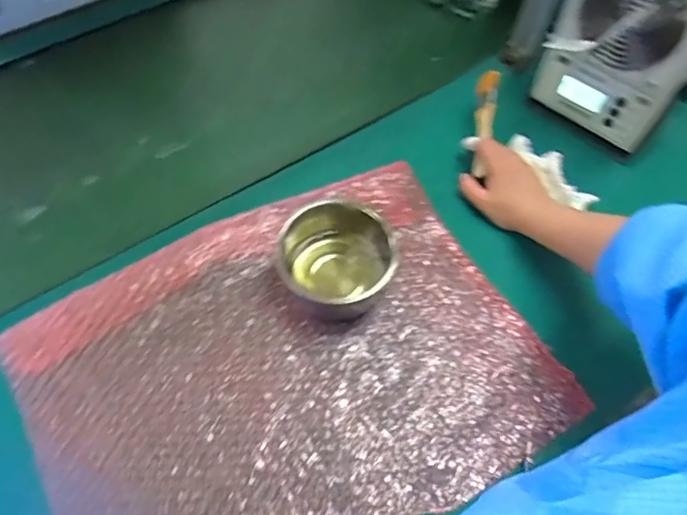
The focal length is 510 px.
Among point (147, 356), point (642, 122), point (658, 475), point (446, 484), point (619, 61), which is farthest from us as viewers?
point (642, 122)

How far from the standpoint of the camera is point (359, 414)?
0.505 m

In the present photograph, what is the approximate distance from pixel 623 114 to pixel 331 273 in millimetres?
438

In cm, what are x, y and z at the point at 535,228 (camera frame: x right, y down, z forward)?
(22.8, -3.4, 60.7)

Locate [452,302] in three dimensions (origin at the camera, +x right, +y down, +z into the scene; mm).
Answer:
(122, 51, 572)

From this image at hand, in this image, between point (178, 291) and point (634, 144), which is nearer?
point (178, 291)

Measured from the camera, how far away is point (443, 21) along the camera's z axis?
0.883 meters

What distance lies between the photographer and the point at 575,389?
0.520 meters

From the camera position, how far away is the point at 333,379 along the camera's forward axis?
0.520 meters

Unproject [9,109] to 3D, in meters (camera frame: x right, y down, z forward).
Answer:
(-0.550, -0.244, 0.826)

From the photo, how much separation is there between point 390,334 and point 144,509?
0.289m

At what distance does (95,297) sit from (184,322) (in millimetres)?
102

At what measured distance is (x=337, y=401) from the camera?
511 mm

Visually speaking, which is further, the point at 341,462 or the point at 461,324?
the point at 461,324

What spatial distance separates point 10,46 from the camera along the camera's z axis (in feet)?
2.601

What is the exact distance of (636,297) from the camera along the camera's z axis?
39.0 centimetres

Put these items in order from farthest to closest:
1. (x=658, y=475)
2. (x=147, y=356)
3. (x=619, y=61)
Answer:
(x=619, y=61)
(x=147, y=356)
(x=658, y=475)

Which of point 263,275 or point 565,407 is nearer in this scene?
point 565,407

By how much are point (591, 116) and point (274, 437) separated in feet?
1.902

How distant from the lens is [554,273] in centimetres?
62.0

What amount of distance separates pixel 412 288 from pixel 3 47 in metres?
0.742

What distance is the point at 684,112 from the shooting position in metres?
0.662

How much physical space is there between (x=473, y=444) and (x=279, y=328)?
0.227m
